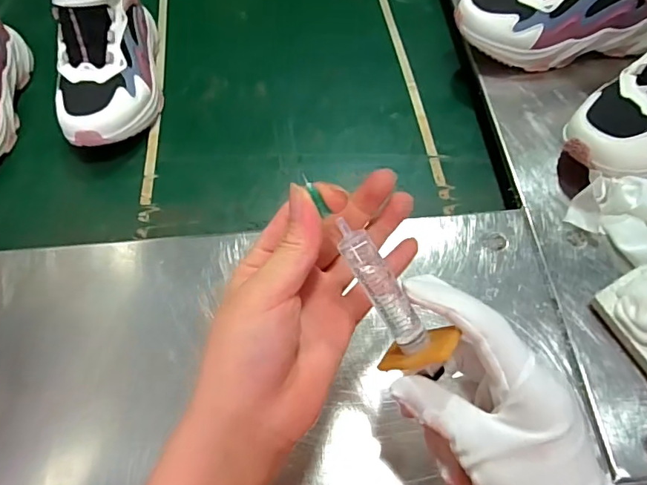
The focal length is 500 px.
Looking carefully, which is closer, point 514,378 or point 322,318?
point 514,378

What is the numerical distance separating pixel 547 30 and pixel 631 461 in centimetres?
42.8

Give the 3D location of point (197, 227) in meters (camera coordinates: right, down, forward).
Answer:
(-0.126, -0.016, 0.512)

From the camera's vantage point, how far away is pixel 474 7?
1.772 ft

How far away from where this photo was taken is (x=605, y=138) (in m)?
0.42

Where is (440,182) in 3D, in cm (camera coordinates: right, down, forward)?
(12.8, -6.5, 52.7)

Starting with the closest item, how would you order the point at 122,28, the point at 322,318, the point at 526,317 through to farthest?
the point at 322,318
the point at 526,317
the point at 122,28

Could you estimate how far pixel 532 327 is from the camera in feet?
1.31

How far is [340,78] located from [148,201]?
0.28 metres

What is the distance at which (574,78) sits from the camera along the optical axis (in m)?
0.57

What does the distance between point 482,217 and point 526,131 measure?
14.2cm

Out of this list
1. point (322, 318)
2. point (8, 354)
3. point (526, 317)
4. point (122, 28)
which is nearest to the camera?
point (322, 318)

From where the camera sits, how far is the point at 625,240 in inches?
16.68

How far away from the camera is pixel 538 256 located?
1.424 feet

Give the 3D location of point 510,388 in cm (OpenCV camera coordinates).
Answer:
(9.0, 6.9, 23.3)

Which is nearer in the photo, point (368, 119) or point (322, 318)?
point (322, 318)

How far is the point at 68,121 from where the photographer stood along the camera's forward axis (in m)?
0.52

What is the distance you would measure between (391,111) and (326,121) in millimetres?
78

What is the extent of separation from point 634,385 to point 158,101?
55.7cm

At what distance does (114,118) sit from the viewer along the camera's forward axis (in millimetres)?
531

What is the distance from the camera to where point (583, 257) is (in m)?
0.43

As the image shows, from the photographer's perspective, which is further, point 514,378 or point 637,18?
point 637,18

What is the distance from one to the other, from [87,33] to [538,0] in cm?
48.3
